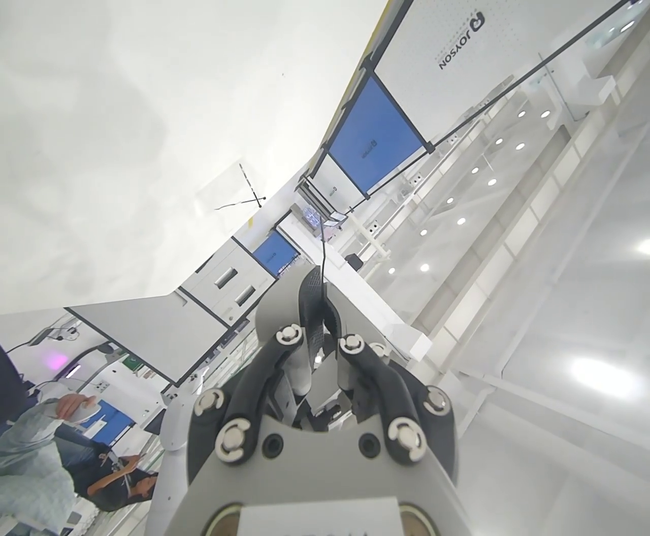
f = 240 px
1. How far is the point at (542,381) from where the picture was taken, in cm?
246.8 centimeters
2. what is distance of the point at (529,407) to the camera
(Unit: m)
2.528 meters
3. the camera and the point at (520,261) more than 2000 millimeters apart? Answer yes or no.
Yes
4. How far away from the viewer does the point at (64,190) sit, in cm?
15.6 centimeters
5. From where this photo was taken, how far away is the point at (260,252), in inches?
145.3 inches
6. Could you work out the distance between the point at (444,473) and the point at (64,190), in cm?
25.9 centimeters
